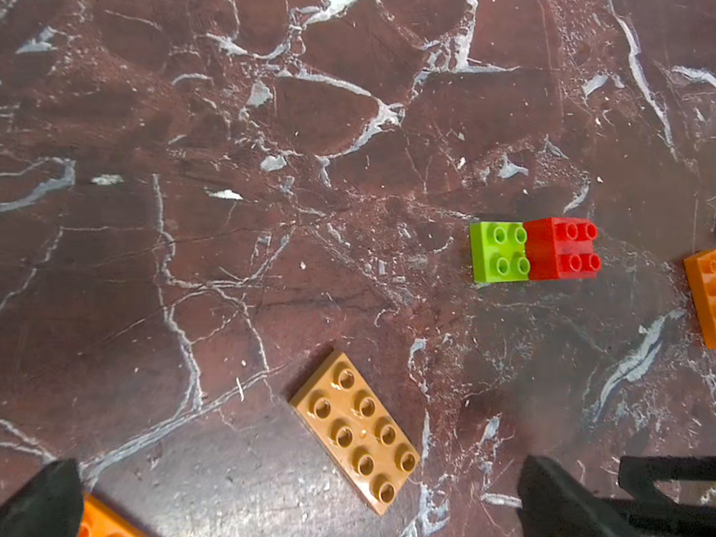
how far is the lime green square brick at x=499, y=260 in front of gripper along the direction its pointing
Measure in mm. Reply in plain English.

150 mm along the approach axis.

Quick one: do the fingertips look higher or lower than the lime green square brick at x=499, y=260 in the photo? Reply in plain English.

The fingertips are lower in the photo.

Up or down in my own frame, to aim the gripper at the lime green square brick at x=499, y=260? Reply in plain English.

It's down.

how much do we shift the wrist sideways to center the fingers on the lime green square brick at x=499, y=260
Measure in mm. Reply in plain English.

About 111 mm to the right.

